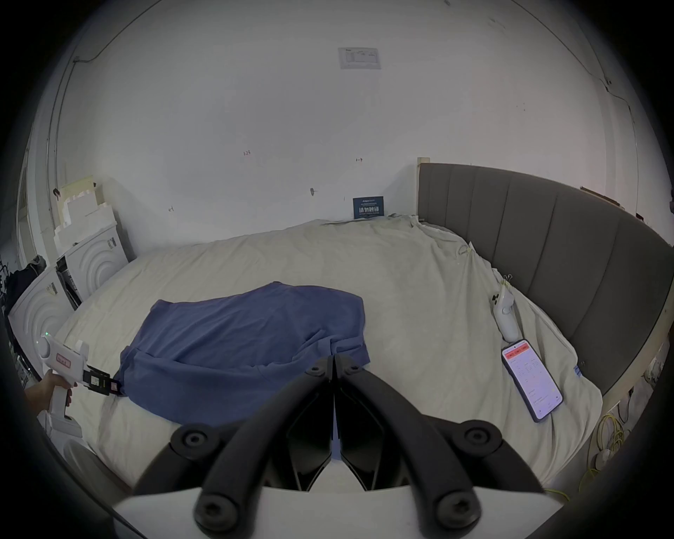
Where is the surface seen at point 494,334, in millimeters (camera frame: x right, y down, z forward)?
(312, 128, 305)

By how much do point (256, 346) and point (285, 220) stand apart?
87.8cm

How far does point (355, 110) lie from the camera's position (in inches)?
32.71

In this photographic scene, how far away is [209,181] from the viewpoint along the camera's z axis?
94.9 centimetres

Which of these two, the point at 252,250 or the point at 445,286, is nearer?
the point at 445,286

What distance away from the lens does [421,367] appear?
28.9 cm

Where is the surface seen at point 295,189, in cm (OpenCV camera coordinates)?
(-23.4, -44.5, 102.8)

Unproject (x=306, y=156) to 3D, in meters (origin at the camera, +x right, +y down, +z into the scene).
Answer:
(-0.162, -0.606, 0.946)

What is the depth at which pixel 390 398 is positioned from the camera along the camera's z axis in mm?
63

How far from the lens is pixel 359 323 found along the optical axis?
37.0cm

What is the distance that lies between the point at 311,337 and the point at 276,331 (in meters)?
0.078

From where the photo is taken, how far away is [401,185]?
1.045 meters

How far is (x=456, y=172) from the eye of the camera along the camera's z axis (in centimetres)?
59.3

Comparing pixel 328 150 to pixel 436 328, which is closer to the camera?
pixel 436 328

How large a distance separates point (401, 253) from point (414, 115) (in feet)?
2.853

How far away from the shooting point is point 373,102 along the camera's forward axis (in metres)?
0.807

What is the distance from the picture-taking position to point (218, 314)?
17.26 inches

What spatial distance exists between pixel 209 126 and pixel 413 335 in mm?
1365

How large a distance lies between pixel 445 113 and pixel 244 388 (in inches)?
57.99

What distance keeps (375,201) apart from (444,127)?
25.50 inches

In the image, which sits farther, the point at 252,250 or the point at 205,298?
the point at 252,250

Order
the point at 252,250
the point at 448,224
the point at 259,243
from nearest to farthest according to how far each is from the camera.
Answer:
the point at 448,224
the point at 252,250
the point at 259,243

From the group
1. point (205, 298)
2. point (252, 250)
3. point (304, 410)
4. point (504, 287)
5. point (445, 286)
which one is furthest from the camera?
point (252, 250)
